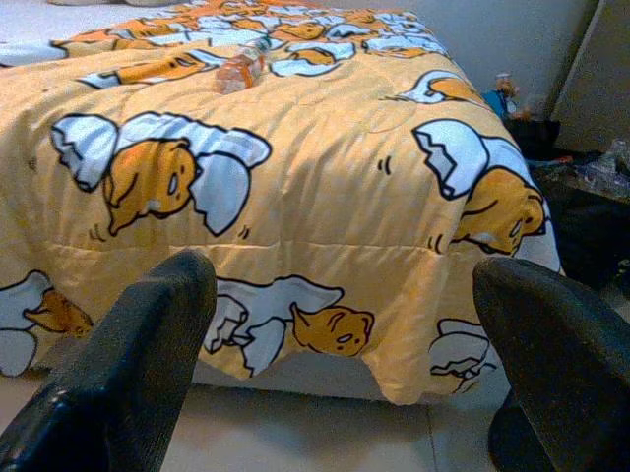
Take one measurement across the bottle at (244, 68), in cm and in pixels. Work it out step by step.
Real span: about 4.9 cm
Opposite edges: (234, 56), (255, 80)
Apparent span = sqrt((255 - 234)^2 + (80 - 56)^2) = 32 px
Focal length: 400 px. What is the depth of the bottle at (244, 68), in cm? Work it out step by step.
Depth = focal length * real span / apparent span = 400 * 4.9 / 32 = 61.3 cm
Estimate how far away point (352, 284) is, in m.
0.573
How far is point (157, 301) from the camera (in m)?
0.072
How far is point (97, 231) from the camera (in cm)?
55.6
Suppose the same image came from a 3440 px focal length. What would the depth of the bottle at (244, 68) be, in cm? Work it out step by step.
Depth = focal length * real span / apparent span = 3440 * 4.9 / 32 = 526.8 cm
